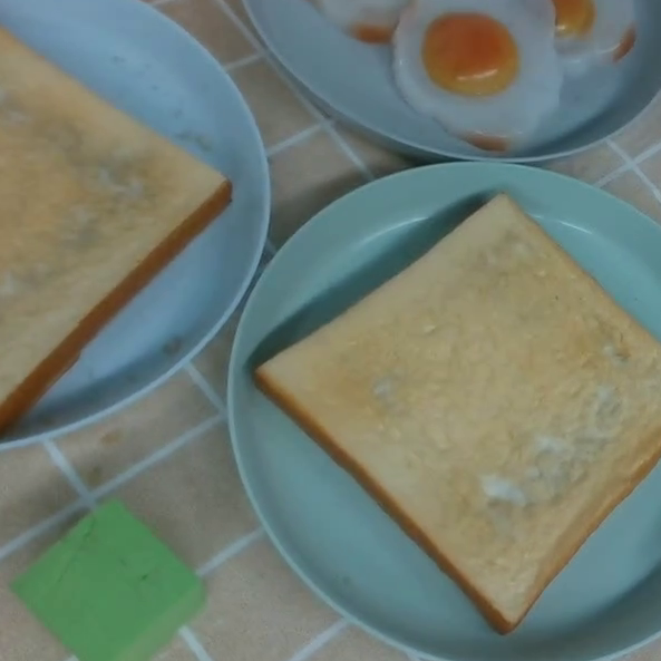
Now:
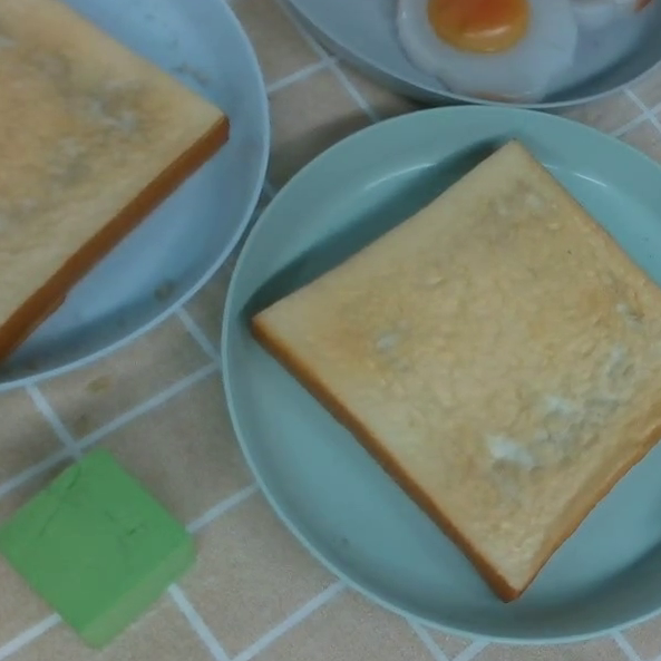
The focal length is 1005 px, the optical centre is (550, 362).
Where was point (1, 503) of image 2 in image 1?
[21, 552]
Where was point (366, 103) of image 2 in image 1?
[361, 161]
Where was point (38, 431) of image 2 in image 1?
[55, 484]
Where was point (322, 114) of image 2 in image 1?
[320, 174]
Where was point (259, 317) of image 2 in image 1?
[262, 368]
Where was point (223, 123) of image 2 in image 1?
[226, 186]
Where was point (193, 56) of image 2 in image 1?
[197, 123]
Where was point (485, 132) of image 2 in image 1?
[474, 186]
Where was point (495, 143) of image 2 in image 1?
[484, 196]
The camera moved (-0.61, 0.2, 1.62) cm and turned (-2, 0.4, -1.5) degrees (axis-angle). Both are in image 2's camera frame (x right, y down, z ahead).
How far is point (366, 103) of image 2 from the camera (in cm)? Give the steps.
Same point in image 1: (361, 161)
Lens distortion: small
Without the rotation = (361, 161) rotated by (2, -0.4, 1.5) degrees = (358, 119)
Parallax in y = 119 - 103 = 16 px
Pixels from centre = 119 - 362 = -243 px
Depth = (focal length * move down - pixels from centre * move ahead) / parallax = (1005 * 0.2 - (-243) * 1.62) / 16 = (201 - (-393.66)) / 16 = 594.66 / 16 = 37.2 cm
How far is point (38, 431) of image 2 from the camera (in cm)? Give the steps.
Same point in image 1: (55, 484)
Lens distortion: small
Without the rotation = (55, 484) rotated by (2, -0.4, 1.5) degrees = (45, 436)
Parallax in x = 45 - 38 = 7 px, too small to triangulate
Depth by eye ~ 29.4 cm
